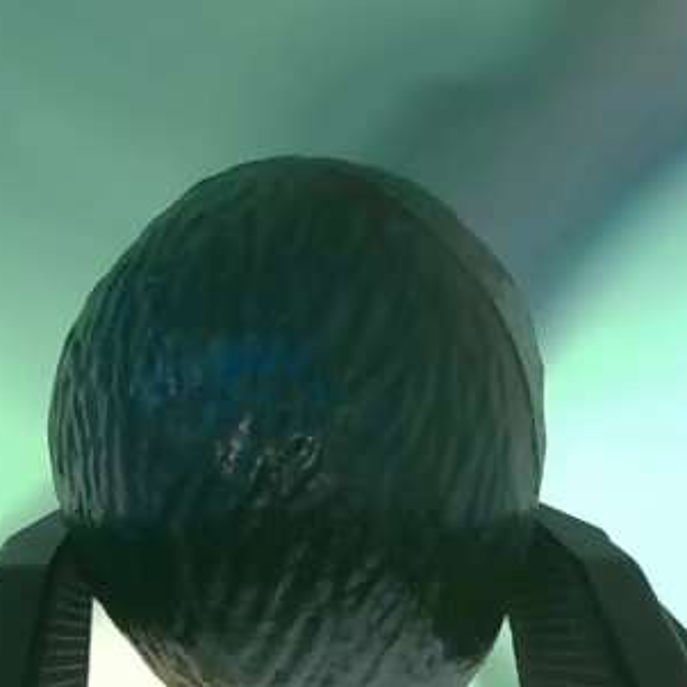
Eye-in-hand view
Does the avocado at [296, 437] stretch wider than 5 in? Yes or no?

no

